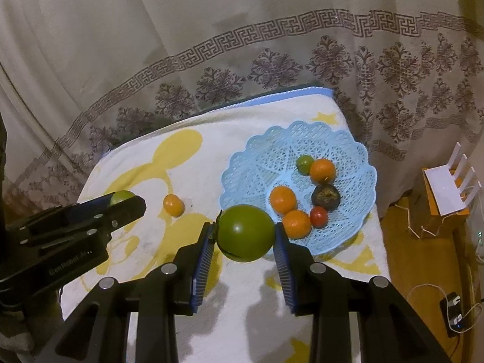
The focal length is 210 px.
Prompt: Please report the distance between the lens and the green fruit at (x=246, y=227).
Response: 10.5 centimetres

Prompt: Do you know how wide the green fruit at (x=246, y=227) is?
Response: 3.1 centimetres

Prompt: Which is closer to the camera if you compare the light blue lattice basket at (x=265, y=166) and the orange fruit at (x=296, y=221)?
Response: the orange fruit

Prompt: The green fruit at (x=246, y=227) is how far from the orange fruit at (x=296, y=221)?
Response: 16.4 centimetres

